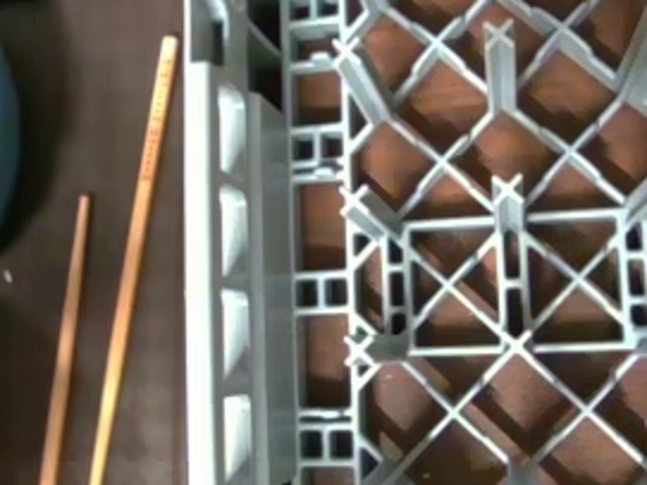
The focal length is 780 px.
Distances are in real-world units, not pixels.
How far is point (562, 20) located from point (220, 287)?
0.641ft

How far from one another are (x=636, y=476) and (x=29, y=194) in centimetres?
32.0

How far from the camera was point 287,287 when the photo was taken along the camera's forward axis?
0.34 m

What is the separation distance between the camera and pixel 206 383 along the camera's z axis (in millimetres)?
268

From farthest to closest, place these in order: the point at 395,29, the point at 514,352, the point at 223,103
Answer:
the point at 395,29, the point at 514,352, the point at 223,103

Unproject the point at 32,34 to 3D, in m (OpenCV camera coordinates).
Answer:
(-0.155, -0.110, 0.417)

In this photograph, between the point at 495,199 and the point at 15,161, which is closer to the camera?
the point at 495,199

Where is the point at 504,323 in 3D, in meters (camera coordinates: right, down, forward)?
(0.077, 0.035, 0.327)

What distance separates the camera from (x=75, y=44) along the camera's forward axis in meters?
0.41

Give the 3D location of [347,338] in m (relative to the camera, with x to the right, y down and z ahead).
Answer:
(0.011, 0.042, 0.343)

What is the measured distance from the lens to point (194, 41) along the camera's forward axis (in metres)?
0.28

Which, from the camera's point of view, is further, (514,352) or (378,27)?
(378,27)

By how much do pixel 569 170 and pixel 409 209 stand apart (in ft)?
0.23

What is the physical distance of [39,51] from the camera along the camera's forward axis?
0.41 metres

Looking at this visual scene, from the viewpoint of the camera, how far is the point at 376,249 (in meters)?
0.35

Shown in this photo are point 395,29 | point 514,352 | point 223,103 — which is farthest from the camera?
point 395,29

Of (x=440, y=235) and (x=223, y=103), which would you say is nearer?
(x=223, y=103)

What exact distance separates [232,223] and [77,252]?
5.11 inches

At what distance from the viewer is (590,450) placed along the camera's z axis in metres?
0.32

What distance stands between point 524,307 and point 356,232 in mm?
80

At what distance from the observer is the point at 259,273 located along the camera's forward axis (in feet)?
1.03

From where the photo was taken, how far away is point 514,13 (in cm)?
35.1

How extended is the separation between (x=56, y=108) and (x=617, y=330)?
0.30m
